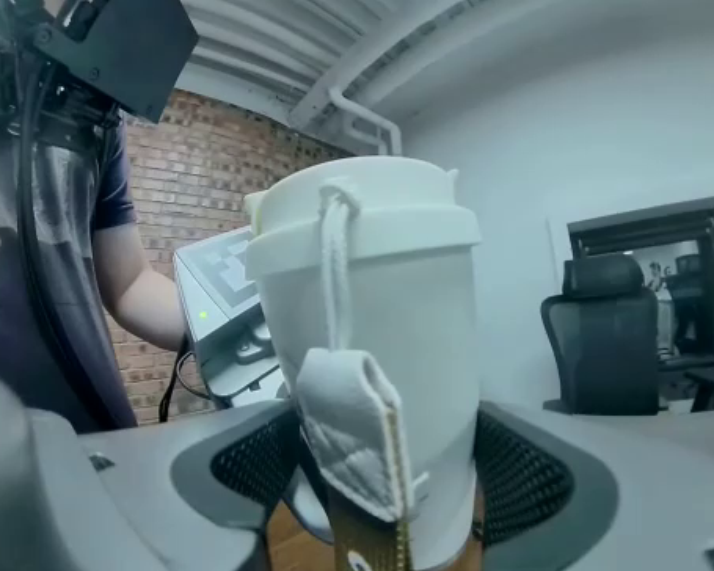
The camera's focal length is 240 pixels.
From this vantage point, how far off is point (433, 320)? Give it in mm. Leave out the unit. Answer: 60
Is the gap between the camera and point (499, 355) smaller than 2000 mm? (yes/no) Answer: Yes
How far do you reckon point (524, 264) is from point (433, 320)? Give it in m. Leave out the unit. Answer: 1.349
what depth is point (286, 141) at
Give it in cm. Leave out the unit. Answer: 147.2
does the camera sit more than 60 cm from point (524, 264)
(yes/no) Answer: Yes
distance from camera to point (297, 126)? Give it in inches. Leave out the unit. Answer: 58.8
